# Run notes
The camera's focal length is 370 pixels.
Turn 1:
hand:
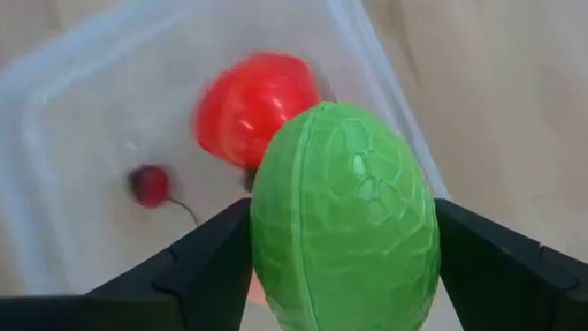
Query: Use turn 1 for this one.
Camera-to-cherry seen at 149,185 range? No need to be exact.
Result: ~21cm.
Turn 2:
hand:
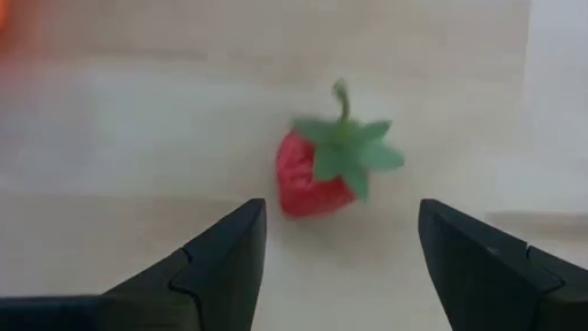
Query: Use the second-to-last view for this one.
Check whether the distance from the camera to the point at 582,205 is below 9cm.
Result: No.
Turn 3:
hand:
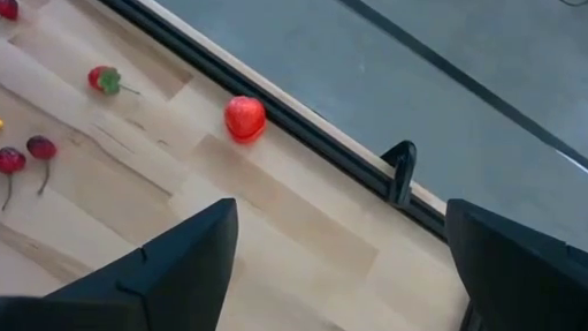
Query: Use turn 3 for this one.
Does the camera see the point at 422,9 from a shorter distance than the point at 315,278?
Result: No.
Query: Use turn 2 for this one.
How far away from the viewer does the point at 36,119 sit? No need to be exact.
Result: ~13cm.
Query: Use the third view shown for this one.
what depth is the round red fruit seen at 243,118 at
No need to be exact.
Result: ~38cm.
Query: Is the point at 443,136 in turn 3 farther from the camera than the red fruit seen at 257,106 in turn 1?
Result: Yes.
